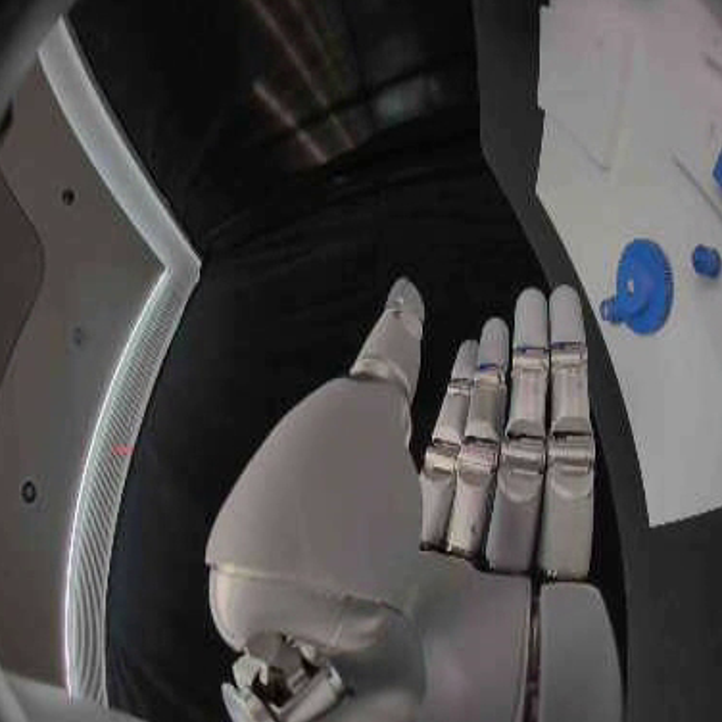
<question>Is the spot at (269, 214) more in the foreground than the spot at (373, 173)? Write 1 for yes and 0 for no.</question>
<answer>0</answer>
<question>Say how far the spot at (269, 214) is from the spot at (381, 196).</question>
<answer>around 648 mm</answer>
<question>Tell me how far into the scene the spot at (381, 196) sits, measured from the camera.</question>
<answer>around 1144 mm</answer>
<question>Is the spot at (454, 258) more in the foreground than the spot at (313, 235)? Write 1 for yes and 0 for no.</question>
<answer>1</answer>
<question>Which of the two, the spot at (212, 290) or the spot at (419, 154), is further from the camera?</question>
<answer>the spot at (212, 290)</answer>
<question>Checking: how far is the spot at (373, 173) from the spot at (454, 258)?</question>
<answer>around 643 mm</answer>
